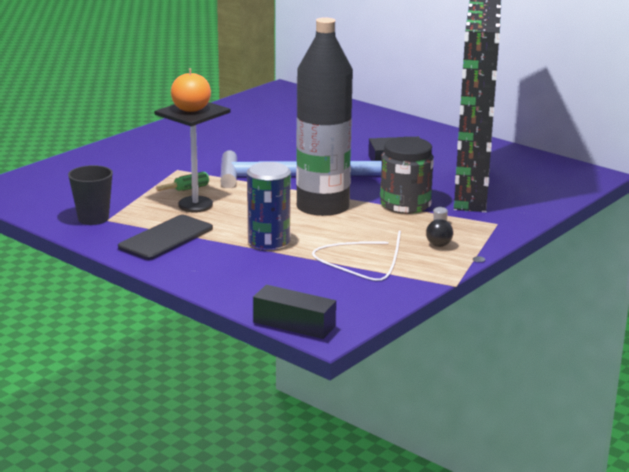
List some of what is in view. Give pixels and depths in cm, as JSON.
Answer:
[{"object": "jar", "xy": [406, 175], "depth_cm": 196.8}, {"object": "cup", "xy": [91, 193], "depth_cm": 191.7}]

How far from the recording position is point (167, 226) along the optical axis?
1.93 meters

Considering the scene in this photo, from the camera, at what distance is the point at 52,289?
345.0 cm

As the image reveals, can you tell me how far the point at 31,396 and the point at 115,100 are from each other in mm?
2210

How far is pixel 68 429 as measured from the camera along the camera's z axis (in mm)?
2818

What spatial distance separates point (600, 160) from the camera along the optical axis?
7.234 feet

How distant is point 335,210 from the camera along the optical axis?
6.534ft

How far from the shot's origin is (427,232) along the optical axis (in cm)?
187.7

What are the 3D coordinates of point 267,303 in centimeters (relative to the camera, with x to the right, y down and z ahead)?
(-6.2, 9.0, 164.4)

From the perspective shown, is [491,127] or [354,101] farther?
[354,101]

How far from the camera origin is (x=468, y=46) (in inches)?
74.89

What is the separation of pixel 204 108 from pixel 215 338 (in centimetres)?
133.8

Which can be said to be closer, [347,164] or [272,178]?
[272,178]

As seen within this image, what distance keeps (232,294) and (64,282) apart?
6.066ft

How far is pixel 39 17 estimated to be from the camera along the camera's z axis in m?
6.08

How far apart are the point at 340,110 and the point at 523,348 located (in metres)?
0.78

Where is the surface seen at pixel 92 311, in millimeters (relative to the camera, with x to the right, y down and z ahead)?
(-602, 203, 3336)

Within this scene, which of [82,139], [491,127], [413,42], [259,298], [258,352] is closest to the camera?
[259,298]
